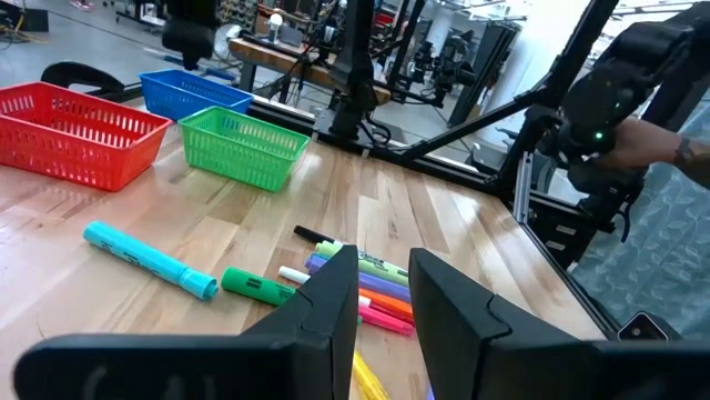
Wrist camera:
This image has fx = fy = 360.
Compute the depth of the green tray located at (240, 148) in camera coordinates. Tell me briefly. Approximately 0.454 m.
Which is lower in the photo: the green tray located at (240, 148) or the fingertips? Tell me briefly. In the photo, the fingertips appear lower than the green tray located at (240, 148).
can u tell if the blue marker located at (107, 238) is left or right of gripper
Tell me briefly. Left, that's it.
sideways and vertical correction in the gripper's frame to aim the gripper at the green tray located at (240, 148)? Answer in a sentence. To line the gripper up with the green tray located at (240, 148) in its own frame, it should move 0.160 m to the left and 0.033 m down.
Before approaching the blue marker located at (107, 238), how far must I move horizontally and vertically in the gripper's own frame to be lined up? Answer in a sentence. The gripper should go 0.222 m to the left and 0.074 m down.
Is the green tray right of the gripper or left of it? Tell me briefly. Left, as far as I can tell.
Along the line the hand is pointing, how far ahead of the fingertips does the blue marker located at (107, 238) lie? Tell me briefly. Around 0.174 m to go.
